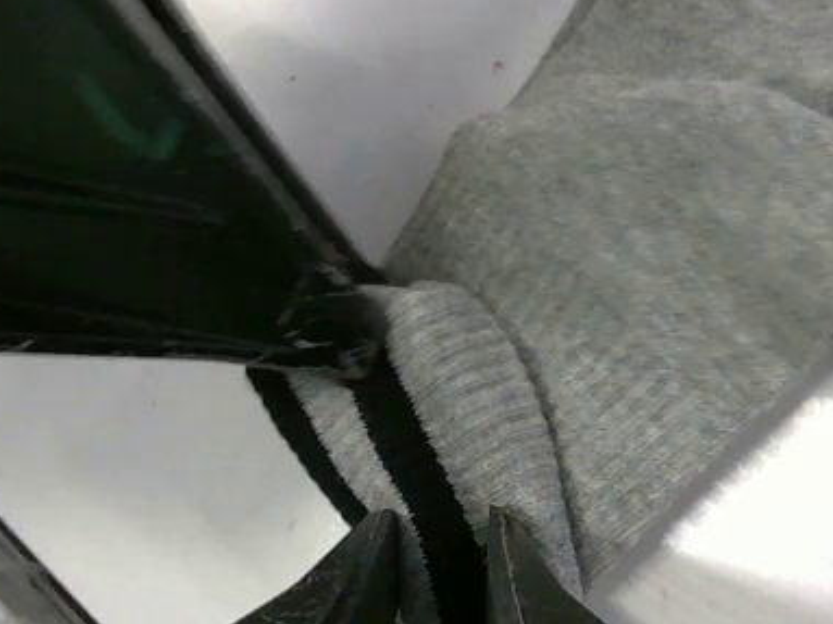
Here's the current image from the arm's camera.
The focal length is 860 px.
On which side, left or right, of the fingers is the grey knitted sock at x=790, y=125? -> right
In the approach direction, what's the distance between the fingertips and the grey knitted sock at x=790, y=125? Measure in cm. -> approx. 4.2 cm
